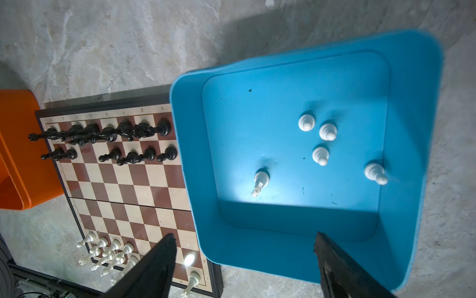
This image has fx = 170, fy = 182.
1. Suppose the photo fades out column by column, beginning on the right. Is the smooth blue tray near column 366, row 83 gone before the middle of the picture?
Yes.
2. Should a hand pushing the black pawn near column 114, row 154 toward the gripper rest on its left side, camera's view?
Yes.
